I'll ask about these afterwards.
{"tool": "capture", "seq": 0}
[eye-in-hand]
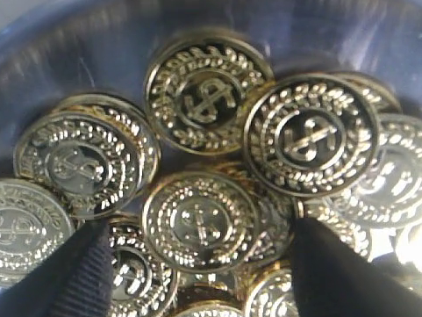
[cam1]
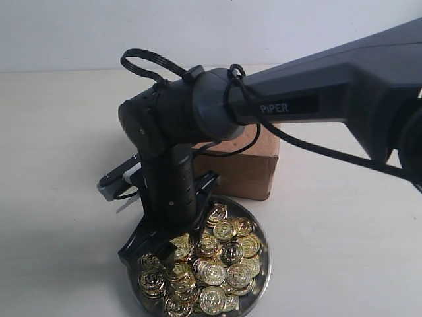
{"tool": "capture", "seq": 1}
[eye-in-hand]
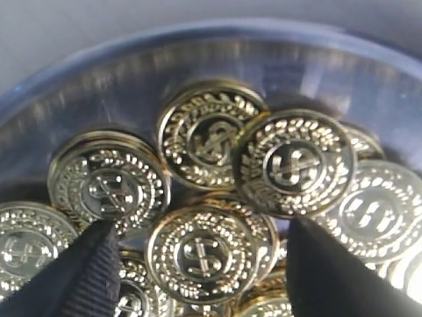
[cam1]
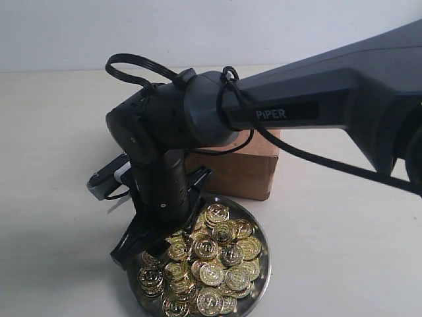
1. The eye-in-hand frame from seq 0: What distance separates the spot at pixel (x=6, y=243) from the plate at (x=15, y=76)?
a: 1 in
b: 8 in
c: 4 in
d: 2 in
d
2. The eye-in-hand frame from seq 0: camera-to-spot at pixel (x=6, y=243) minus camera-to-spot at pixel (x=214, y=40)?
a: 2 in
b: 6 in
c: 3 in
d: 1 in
d
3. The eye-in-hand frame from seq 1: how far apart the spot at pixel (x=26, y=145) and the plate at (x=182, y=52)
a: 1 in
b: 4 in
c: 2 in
c
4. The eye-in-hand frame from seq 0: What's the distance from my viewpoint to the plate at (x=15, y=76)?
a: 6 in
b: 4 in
b
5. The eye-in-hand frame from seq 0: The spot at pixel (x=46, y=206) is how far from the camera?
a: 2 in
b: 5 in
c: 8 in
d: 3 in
b
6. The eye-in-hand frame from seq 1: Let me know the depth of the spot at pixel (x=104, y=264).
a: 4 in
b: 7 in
a
